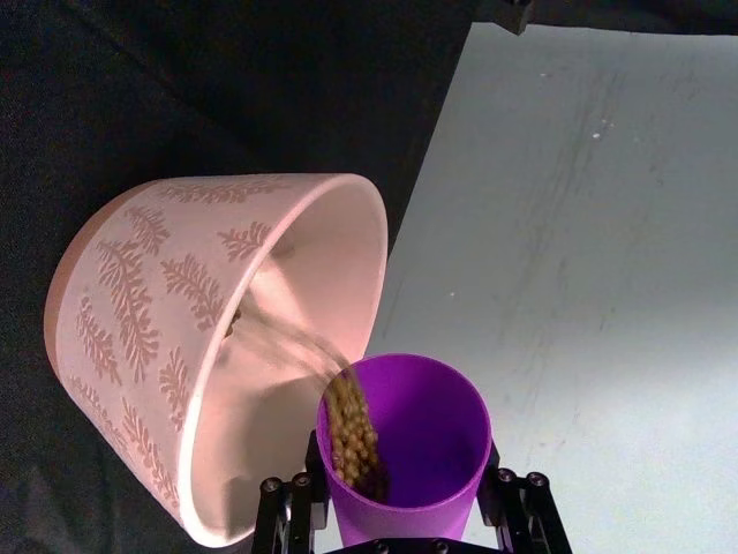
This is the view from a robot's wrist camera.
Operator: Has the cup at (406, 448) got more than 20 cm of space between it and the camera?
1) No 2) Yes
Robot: 1)
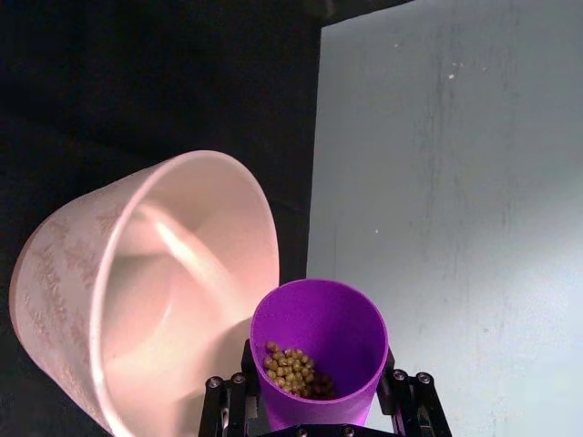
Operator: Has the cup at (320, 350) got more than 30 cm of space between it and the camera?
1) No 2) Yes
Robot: 1)
